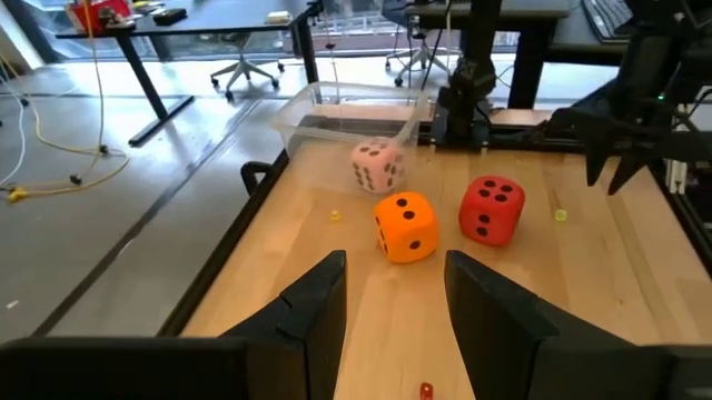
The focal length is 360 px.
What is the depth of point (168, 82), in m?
3.541
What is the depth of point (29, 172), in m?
2.549
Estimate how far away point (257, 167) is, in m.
0.739
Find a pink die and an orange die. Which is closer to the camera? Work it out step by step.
Pink die: at (376, 155), depth ≈ 59.2 cm
Orange die: at (406, 221), depth ≈ 51.6 cm
Comparison: 51.6 < 59.2
Answer: orange die
